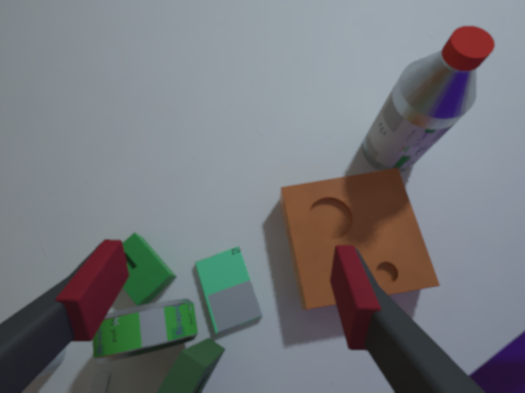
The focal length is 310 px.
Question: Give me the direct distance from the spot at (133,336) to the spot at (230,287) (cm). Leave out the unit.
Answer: 11

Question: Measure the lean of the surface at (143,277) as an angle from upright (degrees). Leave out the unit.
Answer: 90

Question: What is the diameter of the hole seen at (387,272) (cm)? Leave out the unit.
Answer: 2

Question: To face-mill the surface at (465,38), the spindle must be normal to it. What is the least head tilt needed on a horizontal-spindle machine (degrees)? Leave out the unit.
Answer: 90

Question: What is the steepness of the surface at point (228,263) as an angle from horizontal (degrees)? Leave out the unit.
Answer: 0

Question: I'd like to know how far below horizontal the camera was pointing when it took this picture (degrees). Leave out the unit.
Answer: 70

